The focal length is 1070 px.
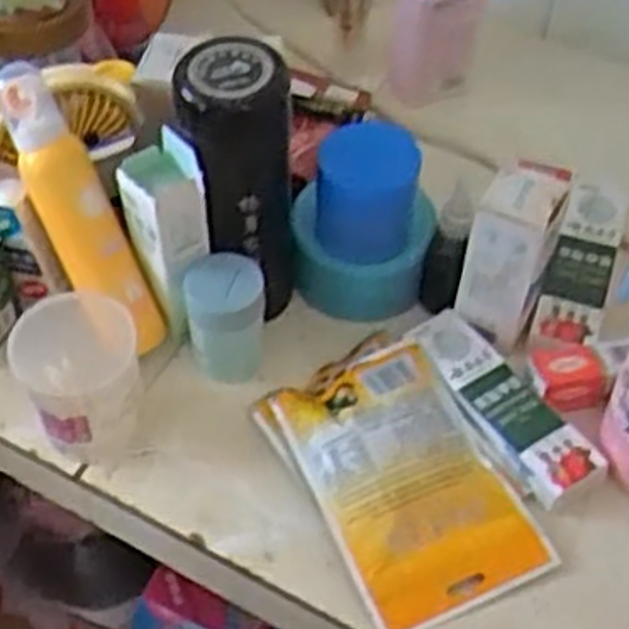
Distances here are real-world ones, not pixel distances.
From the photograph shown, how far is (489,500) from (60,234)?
1.008ft

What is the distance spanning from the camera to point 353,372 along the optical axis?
677mm

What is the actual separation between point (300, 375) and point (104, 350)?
129 millimetres

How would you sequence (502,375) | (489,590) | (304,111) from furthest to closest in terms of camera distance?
(304,111), (502,375), (489,590)

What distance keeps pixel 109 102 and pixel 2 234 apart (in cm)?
11.7

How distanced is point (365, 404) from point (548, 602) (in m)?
0.151

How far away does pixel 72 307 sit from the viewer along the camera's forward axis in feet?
2.154

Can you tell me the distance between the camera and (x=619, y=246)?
29.60 inches

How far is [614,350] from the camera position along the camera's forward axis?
67.5 centimetres

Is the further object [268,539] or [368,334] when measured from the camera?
[368,334]

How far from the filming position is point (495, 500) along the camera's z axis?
0.643m

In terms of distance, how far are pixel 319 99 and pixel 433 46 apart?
9.6 cm

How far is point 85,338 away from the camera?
66.5cm

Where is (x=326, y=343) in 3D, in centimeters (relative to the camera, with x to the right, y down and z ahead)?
(0.7, 1.9, 71.3)

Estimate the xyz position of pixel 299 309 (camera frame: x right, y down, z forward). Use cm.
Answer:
(-1.2, -0.4, 74.5)

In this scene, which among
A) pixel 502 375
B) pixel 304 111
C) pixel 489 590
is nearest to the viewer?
pixel 489 590

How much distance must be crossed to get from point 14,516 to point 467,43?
0.577 meters

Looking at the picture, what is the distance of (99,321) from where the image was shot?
655mm

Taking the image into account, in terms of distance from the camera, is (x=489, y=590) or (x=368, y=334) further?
(x=368, y=334)

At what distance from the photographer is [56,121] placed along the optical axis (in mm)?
647

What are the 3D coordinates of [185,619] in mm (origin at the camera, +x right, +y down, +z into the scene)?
(-106, 250, 873)

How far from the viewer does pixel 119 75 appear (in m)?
0.682

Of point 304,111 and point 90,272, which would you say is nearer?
point 90,272
